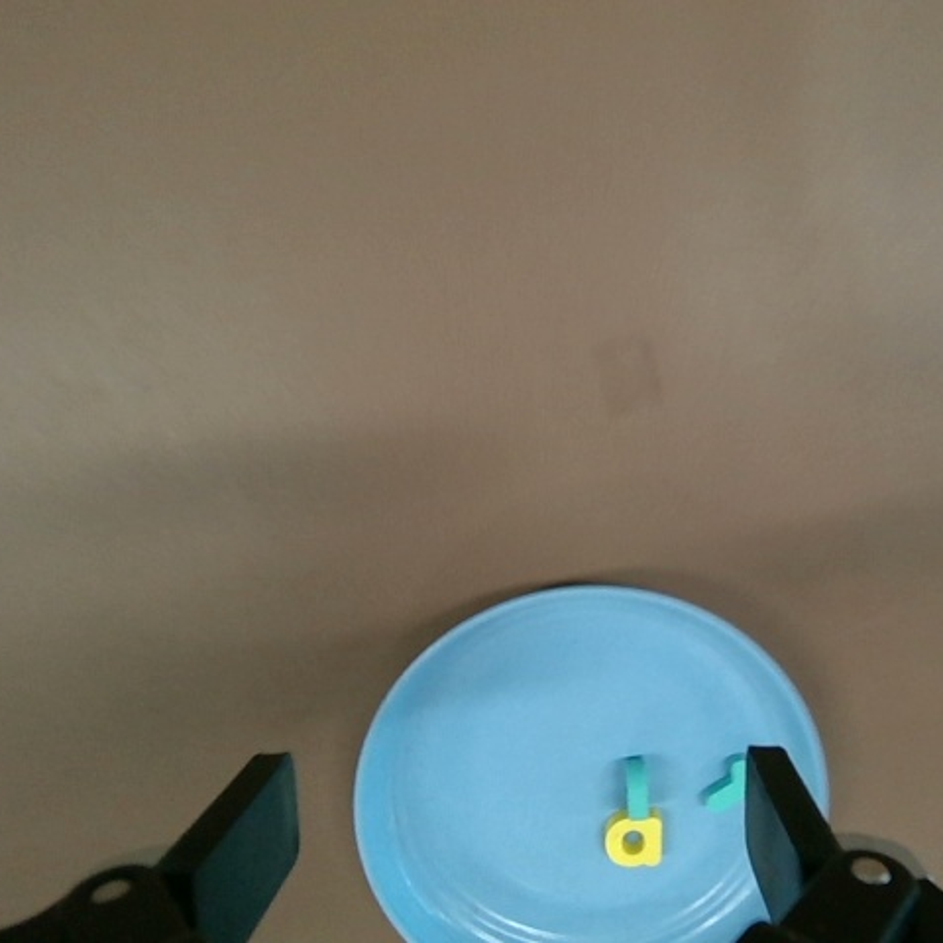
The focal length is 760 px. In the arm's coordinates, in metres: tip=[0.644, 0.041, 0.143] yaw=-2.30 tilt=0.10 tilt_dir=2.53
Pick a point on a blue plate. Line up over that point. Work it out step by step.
Blue plate: at (503, 735)
Where the gripper would land: (544, 558)
Offset right in the picture ≈ -0.019 m
Offset up in the picture ≈ -0.078 m
Picture right, in the arm's axes = (cos(yaw), sin(yaw)) = (cos(-2.30), sin(-2.30)) = (-0.666, -0.746)
Picture up, in the arm's axes = (-sin(yaw), cos(yaw)) = (0.746, -0.666)
Move = offset right * picture right + offset up * picture up = -0.019 * (-0.666, -0.746) + (-0.078) * (0.746, -0.666) = (-0.046, 0.066) m
Target = tip + move = (0.644, 0.041) + (-0.046, 0.066) = (0.598, 0.107) m
Distance to move = sqrt((-0.046)^2 + 0.066^2) = 0.080 m
Lined up already (within 0.02 m)? 0.080 >= 0.02, so no
